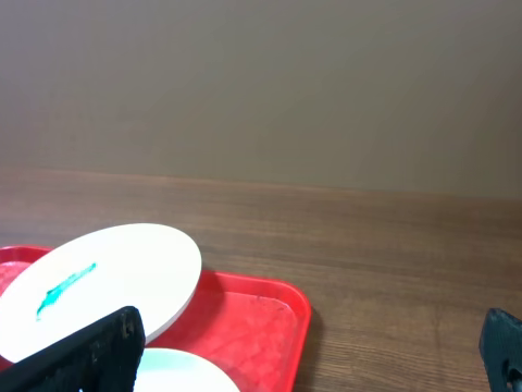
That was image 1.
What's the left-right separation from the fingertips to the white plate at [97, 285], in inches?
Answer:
Left: 9.0 in.
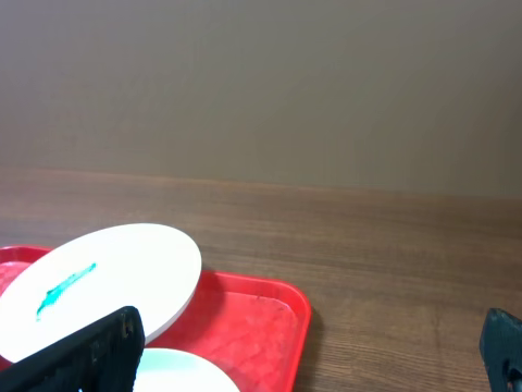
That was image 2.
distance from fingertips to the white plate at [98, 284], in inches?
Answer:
About 14.3 in.
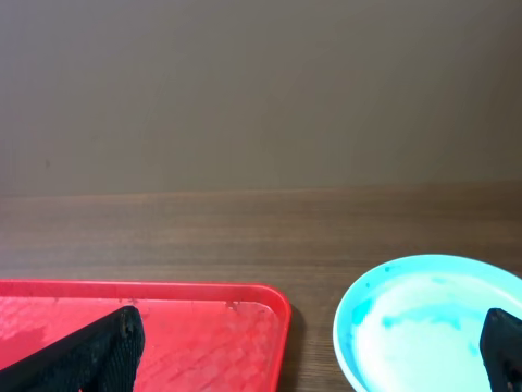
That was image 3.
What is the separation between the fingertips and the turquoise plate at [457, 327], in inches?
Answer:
About 10.4 in.
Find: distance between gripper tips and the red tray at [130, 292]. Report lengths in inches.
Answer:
About 14.3 in.
